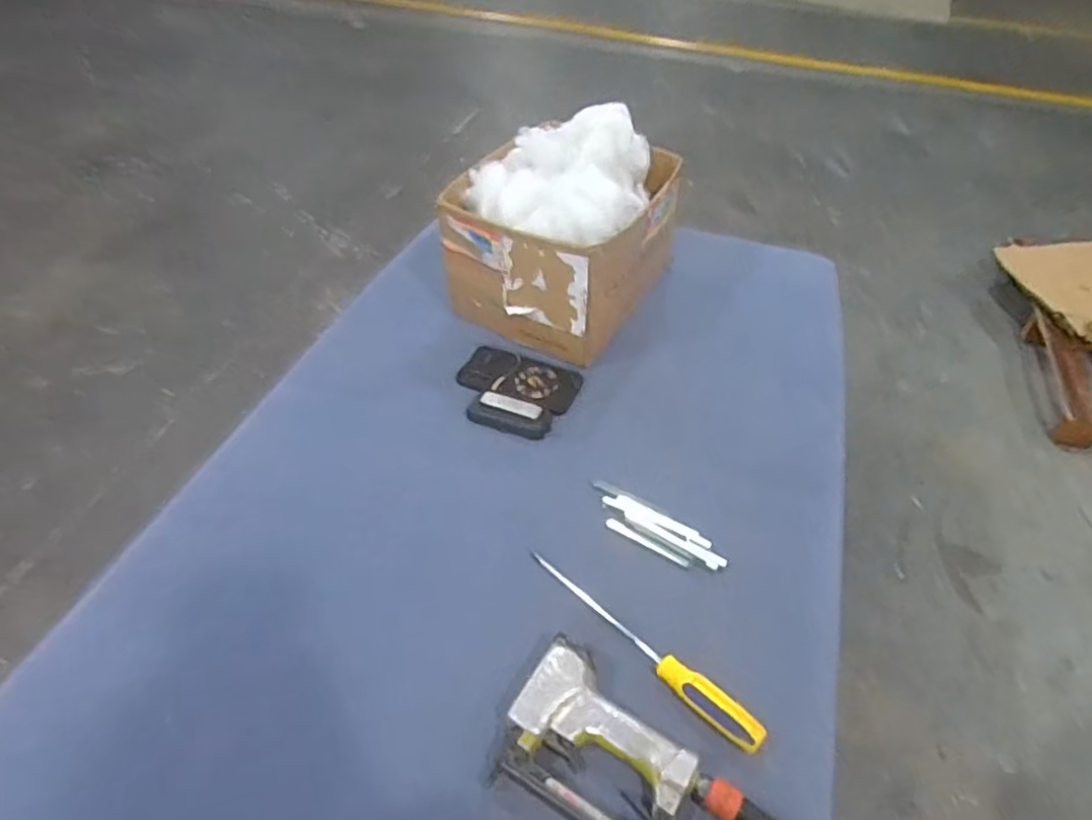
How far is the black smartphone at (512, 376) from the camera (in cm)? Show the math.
Opposite edges: (465, 362), (576, 397)
Actual size parallel to the image plane ≈ 16.1 cm
Apparent size = √((576 - 465)² + (397 - 362)²) = 116 px
Focal length ≈ 680 px
Depth = focal length × actual size / apparent size = 680 × 16.1 / 116 = 94.4 cm
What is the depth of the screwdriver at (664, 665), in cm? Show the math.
Opposite edges: (532, 555), (763, 744)
Actual size parallel to the image plane ≈ 30.2 cm
Apparent size = √((763 - 532)² + (744 - 555)²) = 298 px
Depth = focal length × actual size / apparent size = 680 × 30.2 / 298 = 68.9 cm
